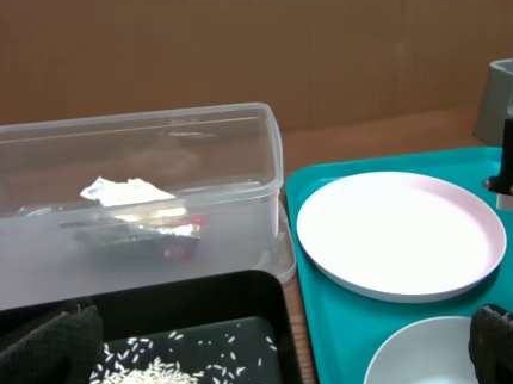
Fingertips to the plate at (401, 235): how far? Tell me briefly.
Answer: 29.8 centimetres, roughly.
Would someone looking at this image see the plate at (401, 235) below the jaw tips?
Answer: No.
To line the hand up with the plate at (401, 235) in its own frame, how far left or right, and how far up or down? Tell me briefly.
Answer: Go 10.9 centimetres to the right and 13.7 centimetres down.
